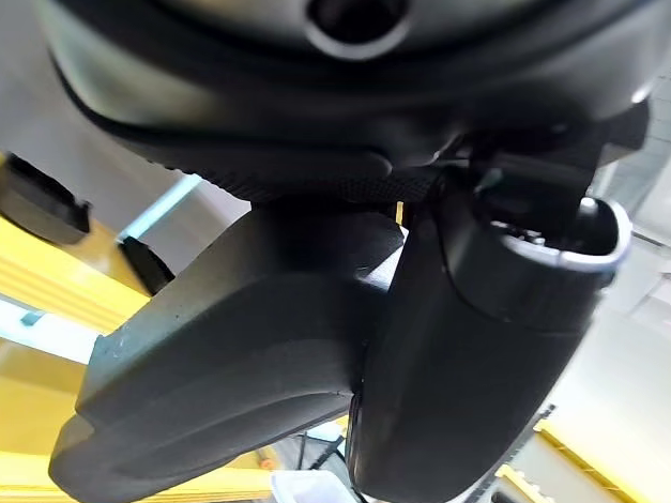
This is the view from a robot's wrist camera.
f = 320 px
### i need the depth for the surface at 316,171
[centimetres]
about 6.2 cm

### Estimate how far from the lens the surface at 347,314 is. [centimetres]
about 9.0 cm

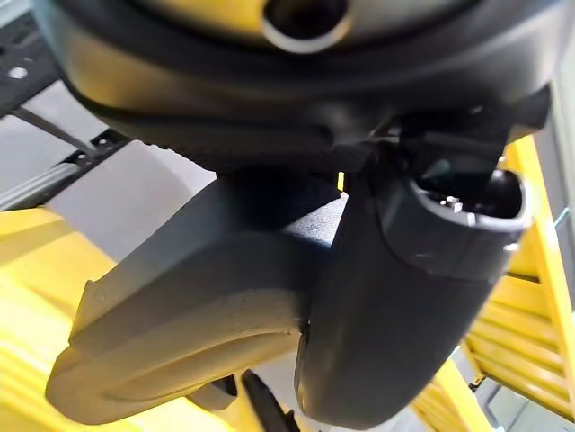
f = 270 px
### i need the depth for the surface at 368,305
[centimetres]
about 7.4 cm

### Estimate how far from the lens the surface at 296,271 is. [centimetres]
about 9.2 cm

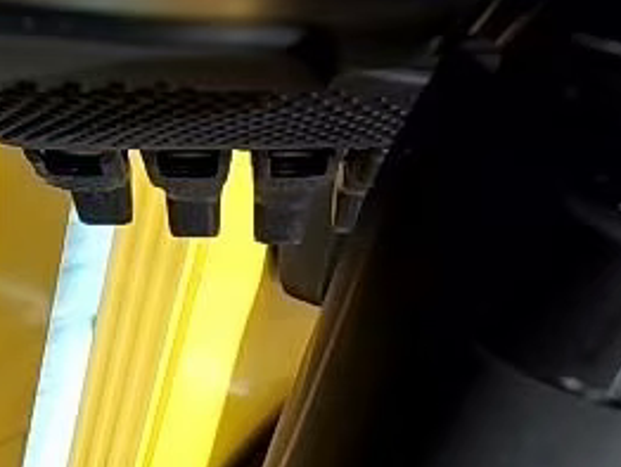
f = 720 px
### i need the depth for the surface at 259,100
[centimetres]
about 8.4 cm

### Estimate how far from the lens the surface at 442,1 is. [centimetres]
about 5.5 cm

